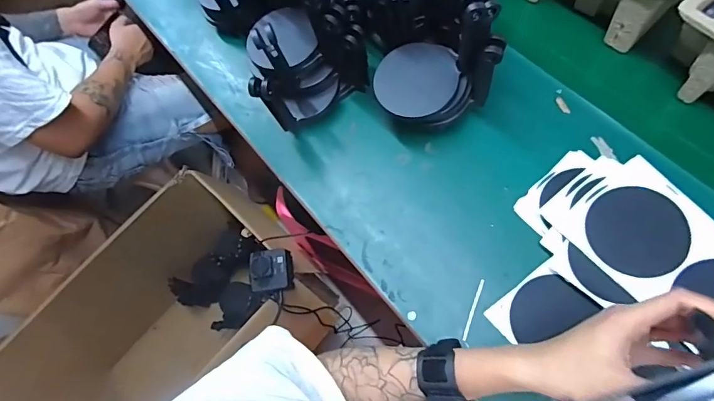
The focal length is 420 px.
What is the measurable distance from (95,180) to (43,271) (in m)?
0.34

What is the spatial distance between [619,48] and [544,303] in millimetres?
347

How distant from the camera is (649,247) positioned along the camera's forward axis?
0.43 m

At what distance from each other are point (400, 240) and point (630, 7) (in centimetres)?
38.0

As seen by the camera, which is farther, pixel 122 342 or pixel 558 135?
pixel 122 342

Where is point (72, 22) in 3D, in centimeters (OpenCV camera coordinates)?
(-64.2, -40.1, 94.8)

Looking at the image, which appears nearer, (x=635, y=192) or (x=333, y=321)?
(x=635, y=192)

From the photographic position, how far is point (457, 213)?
1.659 feet

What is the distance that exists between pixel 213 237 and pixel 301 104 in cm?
82.3

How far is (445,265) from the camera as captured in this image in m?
0.48

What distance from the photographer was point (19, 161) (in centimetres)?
76.2

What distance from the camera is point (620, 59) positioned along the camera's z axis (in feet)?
1.80

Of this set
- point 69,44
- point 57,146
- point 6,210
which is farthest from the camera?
point 69,44

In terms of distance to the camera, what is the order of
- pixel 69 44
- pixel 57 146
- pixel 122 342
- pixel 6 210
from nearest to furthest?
pixel 57 146, pixel 6 210, pixel 69 44, pixel 122 342

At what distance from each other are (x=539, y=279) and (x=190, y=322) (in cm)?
108.0

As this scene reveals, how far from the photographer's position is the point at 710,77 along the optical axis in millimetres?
459

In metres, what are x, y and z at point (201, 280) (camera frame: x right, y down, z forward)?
(-0.467, 0.240, 1.263)

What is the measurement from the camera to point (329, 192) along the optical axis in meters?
0.55

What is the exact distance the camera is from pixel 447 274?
0.48 m

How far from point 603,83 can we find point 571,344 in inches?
15.84

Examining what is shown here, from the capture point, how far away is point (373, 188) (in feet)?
1.75

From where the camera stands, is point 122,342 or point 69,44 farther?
point 122,342

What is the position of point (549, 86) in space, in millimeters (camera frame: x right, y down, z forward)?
(248, -147, 540)
